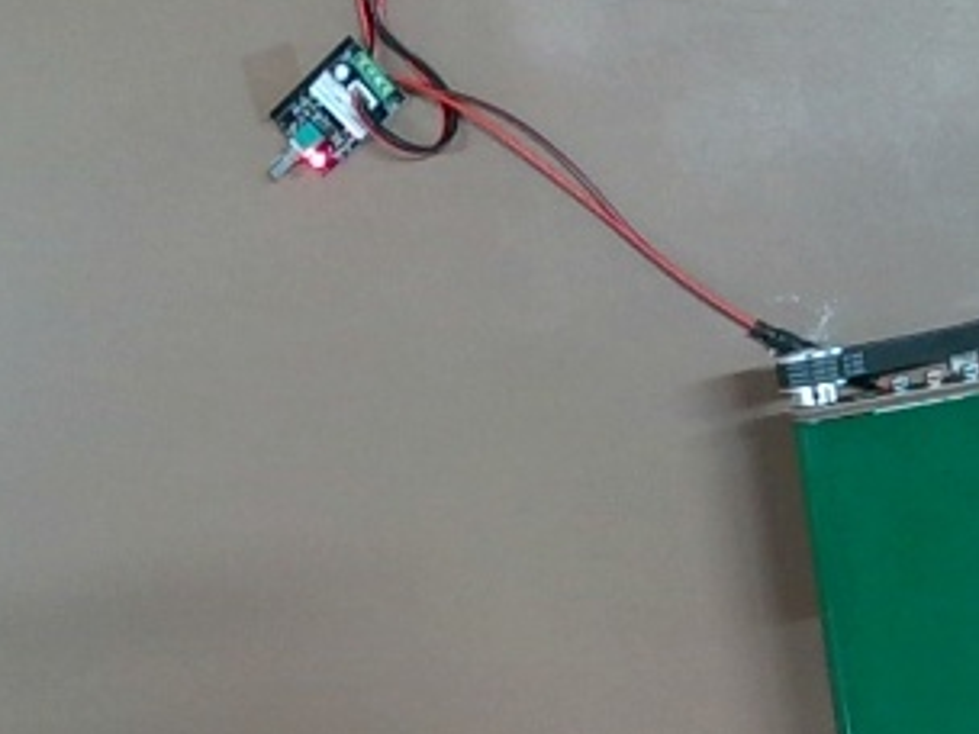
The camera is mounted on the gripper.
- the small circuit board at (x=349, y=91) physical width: 1.3 inches
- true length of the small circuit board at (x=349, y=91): 2.6 inches
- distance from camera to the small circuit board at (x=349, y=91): 20.9 inches
